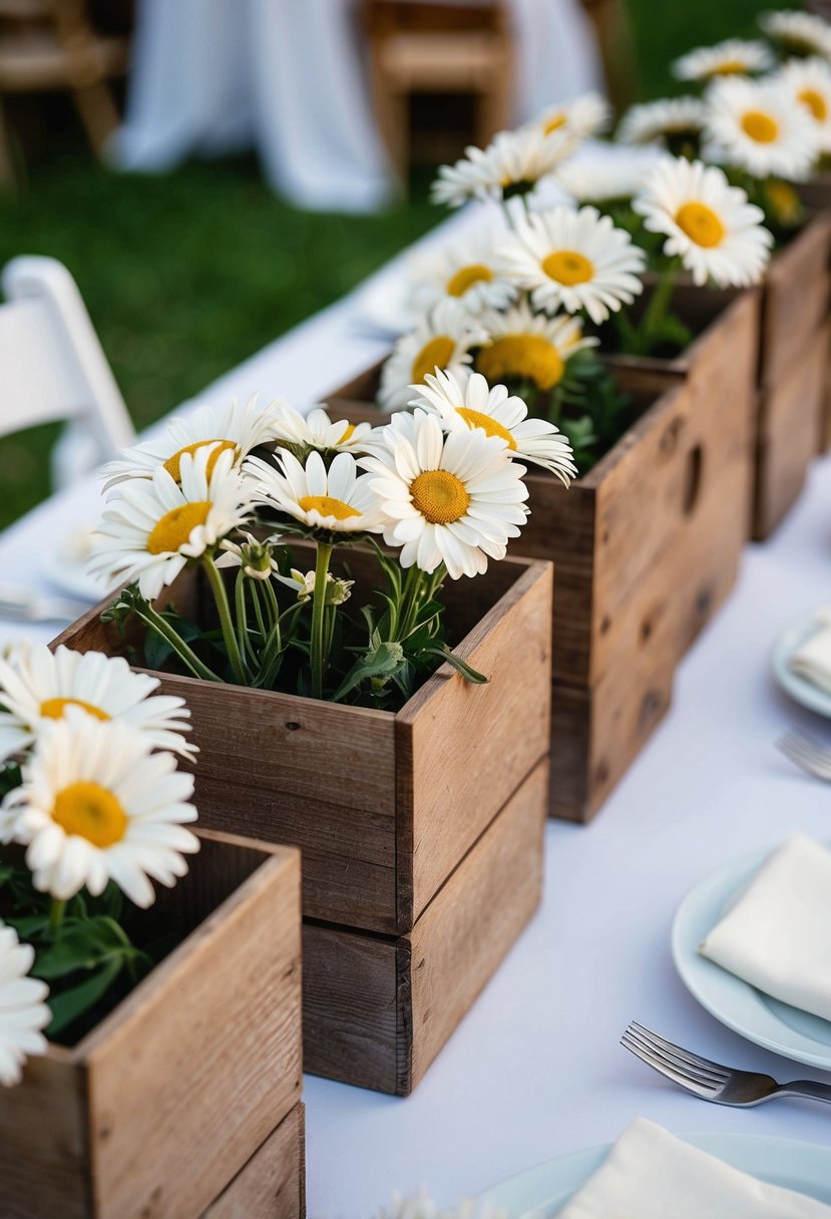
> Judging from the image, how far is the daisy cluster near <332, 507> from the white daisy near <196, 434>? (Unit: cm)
7.2
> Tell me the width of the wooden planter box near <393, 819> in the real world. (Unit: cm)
13.7
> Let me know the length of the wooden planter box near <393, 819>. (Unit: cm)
21.3
